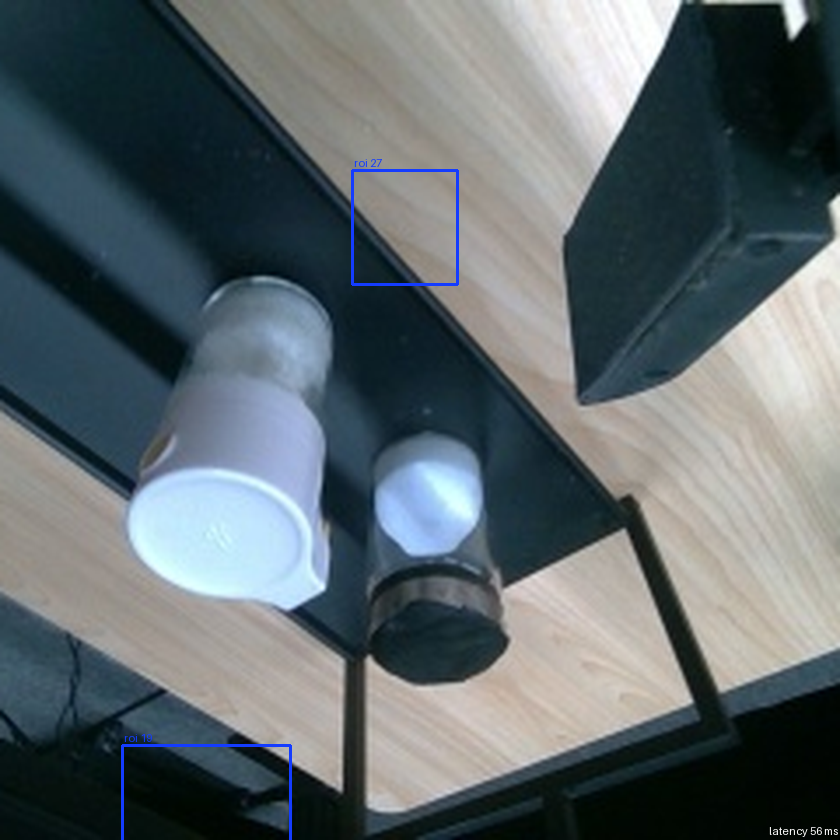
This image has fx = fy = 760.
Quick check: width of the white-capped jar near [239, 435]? 0.055 m, roughly.
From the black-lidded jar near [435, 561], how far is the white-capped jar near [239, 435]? 0.115 m
